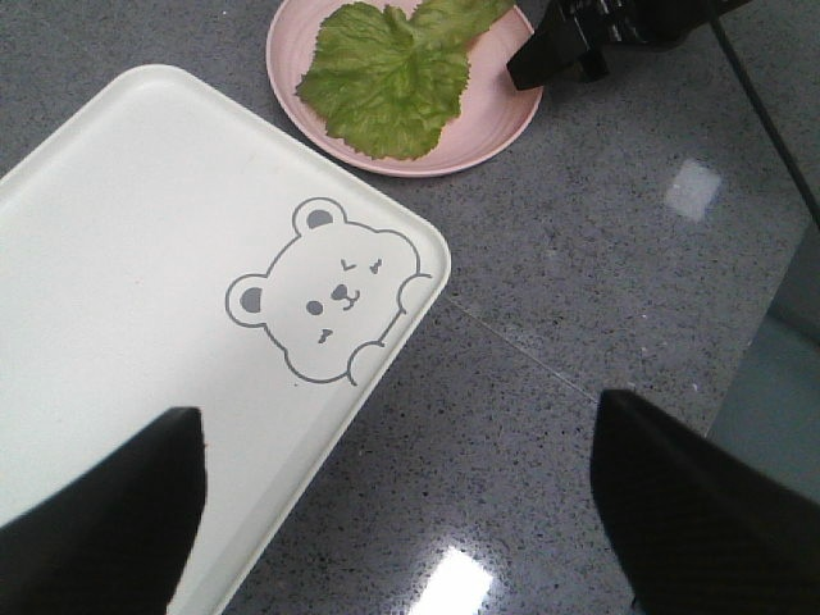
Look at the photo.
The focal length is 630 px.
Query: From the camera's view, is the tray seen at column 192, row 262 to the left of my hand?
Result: yes
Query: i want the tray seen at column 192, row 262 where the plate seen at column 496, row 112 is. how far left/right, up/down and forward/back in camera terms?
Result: 20.2 centimetres right, 11.2 centimetres up, 6.2 centimetres forward
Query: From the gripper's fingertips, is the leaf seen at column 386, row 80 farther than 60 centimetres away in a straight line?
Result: no
